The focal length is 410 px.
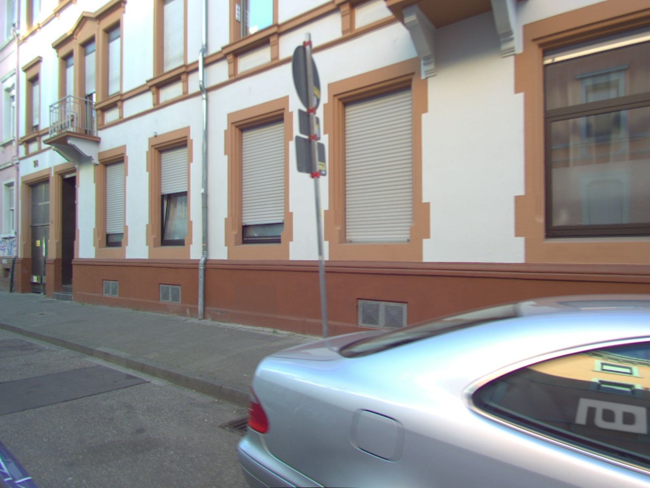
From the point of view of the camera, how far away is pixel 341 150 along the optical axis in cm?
650

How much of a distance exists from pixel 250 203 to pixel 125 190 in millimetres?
4230

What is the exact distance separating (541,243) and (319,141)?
289 centimetres

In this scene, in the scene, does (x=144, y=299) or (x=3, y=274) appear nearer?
(x=144, y=299)

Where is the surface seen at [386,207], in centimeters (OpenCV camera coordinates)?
(92, -54, 617)

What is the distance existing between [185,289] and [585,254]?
7.08 meters

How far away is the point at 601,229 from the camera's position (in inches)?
184

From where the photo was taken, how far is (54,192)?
1237 cm

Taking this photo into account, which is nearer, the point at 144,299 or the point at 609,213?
the point at 609,213

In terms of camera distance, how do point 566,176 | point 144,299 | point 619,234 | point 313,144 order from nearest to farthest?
point 313,144, point 619,234, point 566,176, point 144,299

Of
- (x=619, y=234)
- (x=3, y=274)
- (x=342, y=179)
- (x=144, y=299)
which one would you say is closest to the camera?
(x=619, y=234)

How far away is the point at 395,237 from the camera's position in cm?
607

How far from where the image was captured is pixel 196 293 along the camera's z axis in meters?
8.27

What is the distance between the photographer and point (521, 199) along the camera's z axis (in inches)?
193

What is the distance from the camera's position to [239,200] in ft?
25.7

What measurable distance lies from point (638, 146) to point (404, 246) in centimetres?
679

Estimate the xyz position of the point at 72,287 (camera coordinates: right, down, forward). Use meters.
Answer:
(-7.67, 1.29, 12.07)

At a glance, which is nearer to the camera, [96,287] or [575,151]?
[575,151]

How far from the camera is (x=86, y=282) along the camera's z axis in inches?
433

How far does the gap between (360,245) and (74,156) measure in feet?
31.2

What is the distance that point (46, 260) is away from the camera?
43.3ft

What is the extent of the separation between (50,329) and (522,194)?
8435mm

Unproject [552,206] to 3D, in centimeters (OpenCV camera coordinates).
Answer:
(270, -43, 491)
